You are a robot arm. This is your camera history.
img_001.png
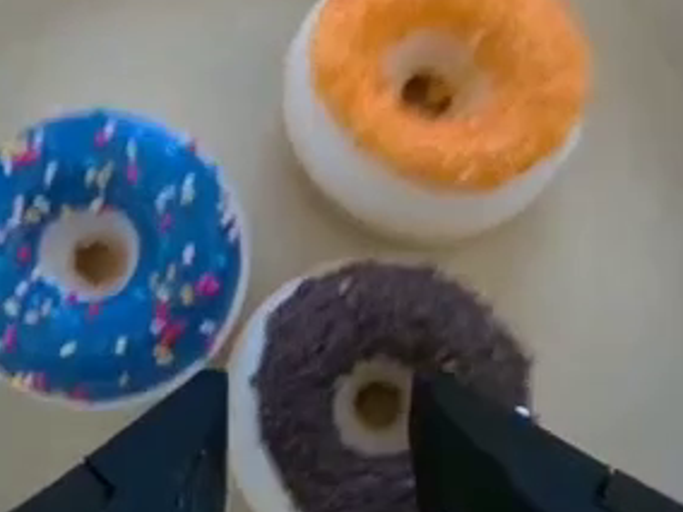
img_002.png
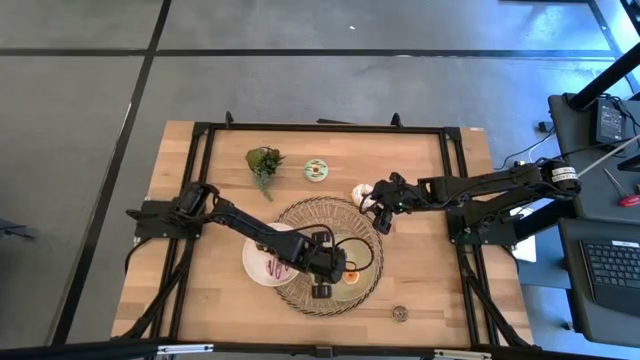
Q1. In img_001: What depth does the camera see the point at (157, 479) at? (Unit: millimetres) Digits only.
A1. 70

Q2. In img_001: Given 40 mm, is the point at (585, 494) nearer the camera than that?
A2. No

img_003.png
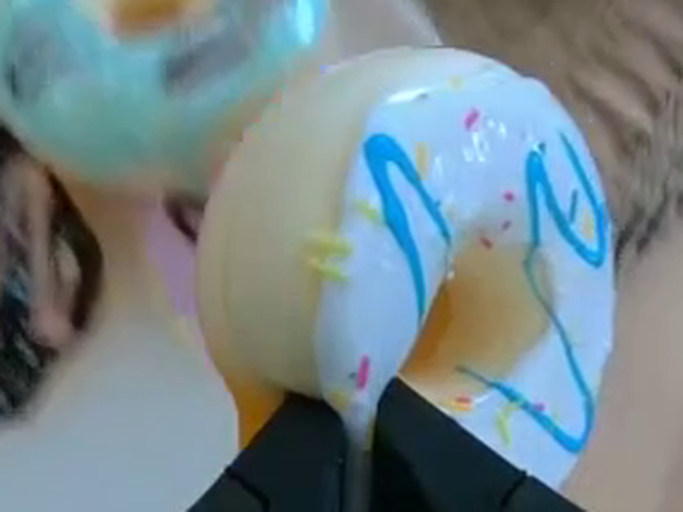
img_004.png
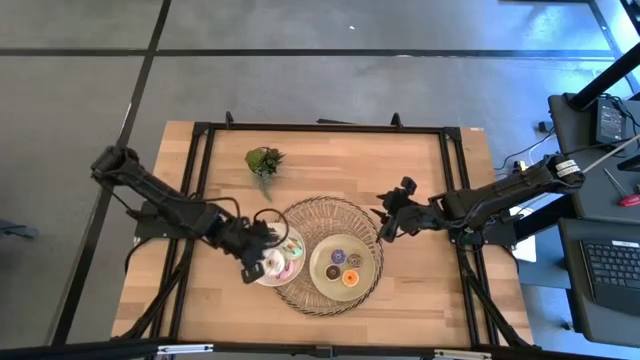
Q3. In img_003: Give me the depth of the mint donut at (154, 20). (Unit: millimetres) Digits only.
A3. 167

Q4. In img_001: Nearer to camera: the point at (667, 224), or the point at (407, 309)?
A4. point at (407, 309)

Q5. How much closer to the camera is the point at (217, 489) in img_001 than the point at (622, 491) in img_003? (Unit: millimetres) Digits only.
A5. 191

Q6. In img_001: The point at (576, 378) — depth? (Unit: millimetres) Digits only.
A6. 142

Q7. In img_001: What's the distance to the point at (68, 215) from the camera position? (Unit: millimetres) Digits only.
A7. 117

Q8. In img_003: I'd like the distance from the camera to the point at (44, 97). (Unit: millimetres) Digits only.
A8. 157

